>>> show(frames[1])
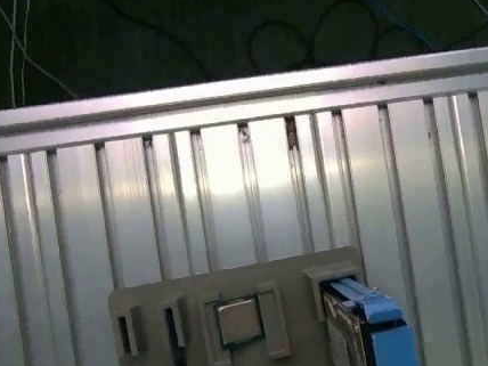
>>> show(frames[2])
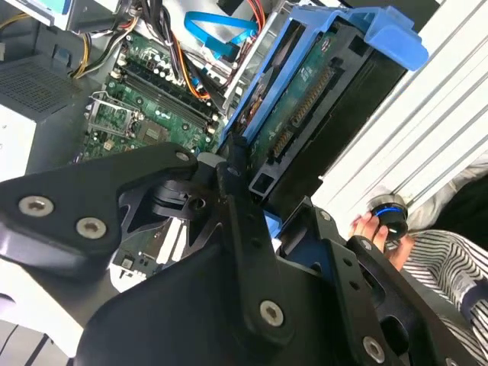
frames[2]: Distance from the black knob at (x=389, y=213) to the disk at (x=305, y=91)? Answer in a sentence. Measured point to point, the disk at (x=305, y=91) and the black knob at (x=389, y=213) are 44.9 centimetres apart.
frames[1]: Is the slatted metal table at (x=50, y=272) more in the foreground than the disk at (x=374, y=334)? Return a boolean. false
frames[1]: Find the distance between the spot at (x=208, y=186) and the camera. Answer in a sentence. The camera is separated from the spot at (x=208, y=186) by 38.2 centimetres.
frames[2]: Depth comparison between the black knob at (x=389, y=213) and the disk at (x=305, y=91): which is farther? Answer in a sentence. Between the disk at (x=305, y=91) and the black knob at (x=389, y=213), the one that lies farther from the camera is the black knob.
